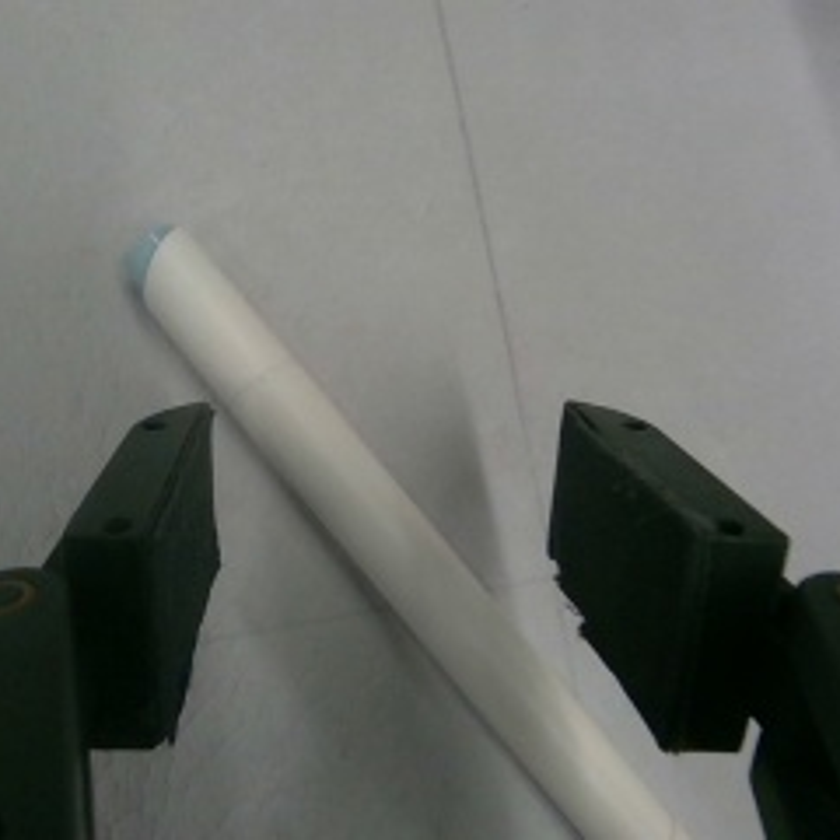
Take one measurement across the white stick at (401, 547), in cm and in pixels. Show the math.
Physical span ≈ 1.3 cm
Opposite edges: (368, 575), (430, 524)
Span in pixels = sqrt((430 - 368)^2 + (575 - 524)^2) = 80 px
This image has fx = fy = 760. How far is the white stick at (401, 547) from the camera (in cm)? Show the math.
Depth = focal length * physical span / span in pixels = 760 * 1.3 / 80 = 12.3 cm
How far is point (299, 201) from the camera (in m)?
0.13
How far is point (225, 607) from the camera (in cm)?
12.1
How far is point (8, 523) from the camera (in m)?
0.12
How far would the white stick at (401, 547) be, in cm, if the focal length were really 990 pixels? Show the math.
Depth = focal length * physical span / span in pixels = 990 * 1.3 / 80 = 16.1 cm
